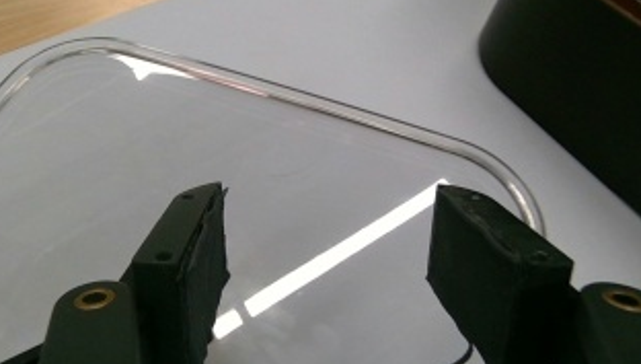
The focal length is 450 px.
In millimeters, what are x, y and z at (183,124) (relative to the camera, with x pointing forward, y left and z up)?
(204, 64, 27)

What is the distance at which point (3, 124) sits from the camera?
0.195 m

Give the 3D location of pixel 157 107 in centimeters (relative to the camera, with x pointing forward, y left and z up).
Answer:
(20.8, 7.8, 3.5)

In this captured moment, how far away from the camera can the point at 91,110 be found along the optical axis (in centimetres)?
20.4

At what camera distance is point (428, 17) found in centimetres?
26.1

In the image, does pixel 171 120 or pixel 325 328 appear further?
pixel 171 120

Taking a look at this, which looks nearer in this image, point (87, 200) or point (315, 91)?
point (87, 200)

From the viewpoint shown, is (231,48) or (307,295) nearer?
(307,295)

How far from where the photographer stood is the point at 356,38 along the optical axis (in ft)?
0.807

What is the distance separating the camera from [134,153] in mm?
194

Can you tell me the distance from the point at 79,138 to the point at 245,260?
0.318 ft

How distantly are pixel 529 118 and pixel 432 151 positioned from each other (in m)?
0.056

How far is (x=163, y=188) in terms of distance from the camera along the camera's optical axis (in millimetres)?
186

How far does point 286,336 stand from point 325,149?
85 millimetres

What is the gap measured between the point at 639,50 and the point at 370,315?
0.138m

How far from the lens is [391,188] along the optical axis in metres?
0.198

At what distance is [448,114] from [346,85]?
0.052 metres

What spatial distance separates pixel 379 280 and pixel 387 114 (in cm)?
8.4

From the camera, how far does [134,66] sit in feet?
0.722

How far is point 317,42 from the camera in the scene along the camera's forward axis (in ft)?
0.791

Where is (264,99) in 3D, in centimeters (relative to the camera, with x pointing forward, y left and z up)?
(21.7, 2.8, 4.0)
